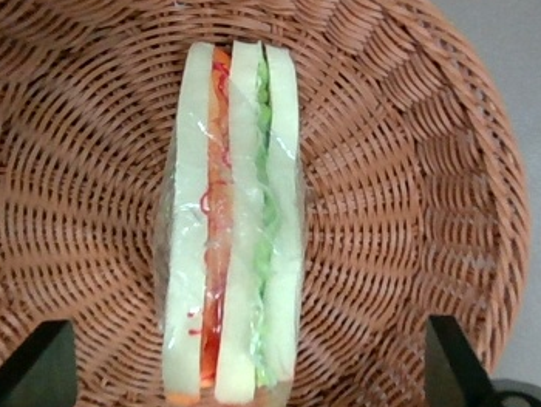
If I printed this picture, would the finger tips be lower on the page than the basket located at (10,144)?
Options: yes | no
yes

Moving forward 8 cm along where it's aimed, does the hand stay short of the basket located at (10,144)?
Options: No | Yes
Yes

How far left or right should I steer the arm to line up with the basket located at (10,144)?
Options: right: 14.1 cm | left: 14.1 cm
left: 14.1 cm

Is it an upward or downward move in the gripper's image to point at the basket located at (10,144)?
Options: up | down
up

